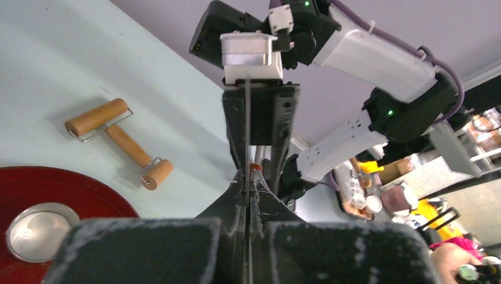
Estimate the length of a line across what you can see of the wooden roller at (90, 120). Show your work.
True size ≈ 10.6 cm
Edges: (68, 130), (126, 104)
Size in pixels = √((126 − 68)² + (130 − 104)²) = 64 px
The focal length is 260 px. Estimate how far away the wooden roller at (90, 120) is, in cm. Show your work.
Depth = focal length × true size ÷ size in pixels = 260 × 10.6 ÷ 64 = 43.1 cm
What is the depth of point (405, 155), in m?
1.546
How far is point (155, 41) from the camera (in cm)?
65.1
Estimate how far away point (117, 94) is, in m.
0.505
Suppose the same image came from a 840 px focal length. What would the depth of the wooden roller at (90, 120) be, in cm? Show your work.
Depth = focal length × true size ÷ size in pixels = 840 × 10.6 ÷ 64 = 139.1 cm
